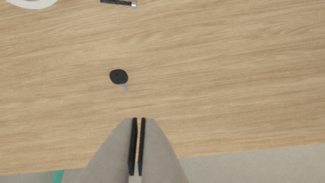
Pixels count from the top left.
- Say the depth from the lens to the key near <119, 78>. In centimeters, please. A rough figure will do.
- About 41 centimeters.
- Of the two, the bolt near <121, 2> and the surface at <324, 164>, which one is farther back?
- The surface at <324, 164>, it's more distant.
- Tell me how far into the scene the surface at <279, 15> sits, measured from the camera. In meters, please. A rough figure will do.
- 0.34 meters from the camera.
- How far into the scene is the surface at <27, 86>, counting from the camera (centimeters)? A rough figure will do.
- Maybe 43 centimeters.
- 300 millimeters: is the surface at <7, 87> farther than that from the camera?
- yes
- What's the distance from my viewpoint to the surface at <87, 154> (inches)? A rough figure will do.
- That's 23 inches.
